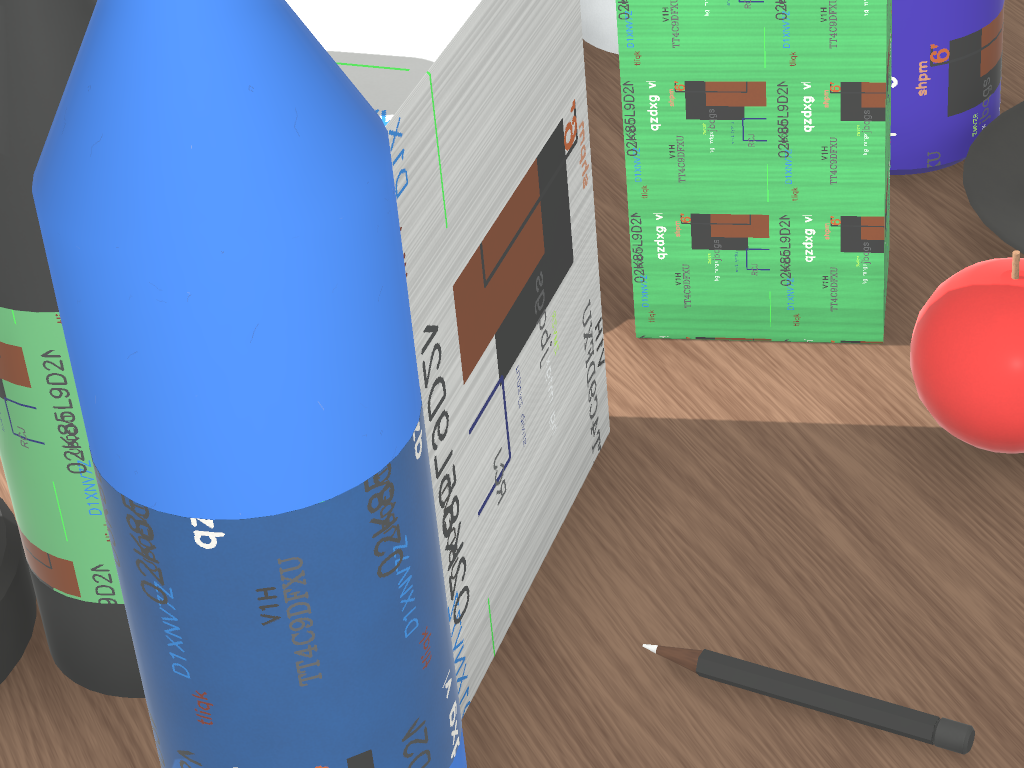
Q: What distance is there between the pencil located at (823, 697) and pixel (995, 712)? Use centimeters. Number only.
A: 5.3
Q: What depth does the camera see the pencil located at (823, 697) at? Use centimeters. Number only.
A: 74.3
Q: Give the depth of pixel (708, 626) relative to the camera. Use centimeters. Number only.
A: 78.6
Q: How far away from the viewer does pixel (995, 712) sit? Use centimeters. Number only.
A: 74.2
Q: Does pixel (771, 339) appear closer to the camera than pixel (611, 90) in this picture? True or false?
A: True
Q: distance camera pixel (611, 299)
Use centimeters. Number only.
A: 95.0
